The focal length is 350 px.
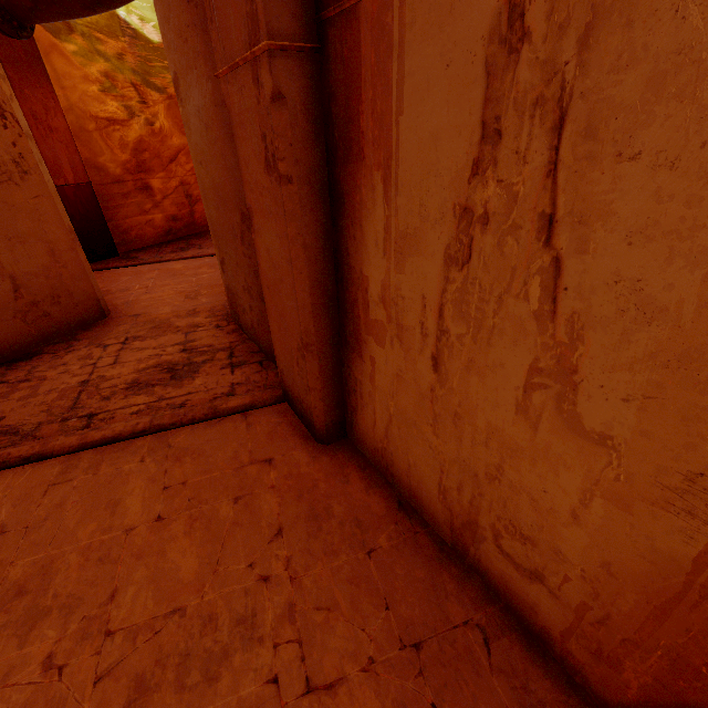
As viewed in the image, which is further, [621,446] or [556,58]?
[621,446]

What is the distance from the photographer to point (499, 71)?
49.0 inches

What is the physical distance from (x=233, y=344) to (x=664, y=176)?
513 cm

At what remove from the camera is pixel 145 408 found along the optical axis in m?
4.12

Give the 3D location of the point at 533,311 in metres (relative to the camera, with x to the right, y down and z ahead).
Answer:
(0.73, -0.17, 1.43)

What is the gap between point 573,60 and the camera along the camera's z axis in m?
1.06

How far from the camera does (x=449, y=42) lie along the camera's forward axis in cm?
136

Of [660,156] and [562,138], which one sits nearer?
[660,156]

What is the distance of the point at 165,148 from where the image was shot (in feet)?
34.7

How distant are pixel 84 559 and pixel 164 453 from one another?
3.42 feet

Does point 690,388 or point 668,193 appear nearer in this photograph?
point 668,193

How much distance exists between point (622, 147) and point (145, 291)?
8304 millimetres

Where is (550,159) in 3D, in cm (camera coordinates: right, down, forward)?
(67, -66, 120)

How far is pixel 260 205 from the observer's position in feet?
9.11

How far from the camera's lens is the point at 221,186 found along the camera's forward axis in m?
4.14

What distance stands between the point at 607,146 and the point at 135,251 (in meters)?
12.0

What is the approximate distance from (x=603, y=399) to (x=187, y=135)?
214 inches

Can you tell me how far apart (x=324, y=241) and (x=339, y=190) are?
0.37 meters

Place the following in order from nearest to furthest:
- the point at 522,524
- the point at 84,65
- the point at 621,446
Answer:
1. the point at 621,446
2. the point at 522,524
3. the point at 84,65

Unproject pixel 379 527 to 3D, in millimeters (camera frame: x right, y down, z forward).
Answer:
(202, 1345, 2750)

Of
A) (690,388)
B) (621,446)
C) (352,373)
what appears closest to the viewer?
(690,388)

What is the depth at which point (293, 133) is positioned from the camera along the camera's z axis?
214cm

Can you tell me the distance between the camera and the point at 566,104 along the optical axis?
111cm
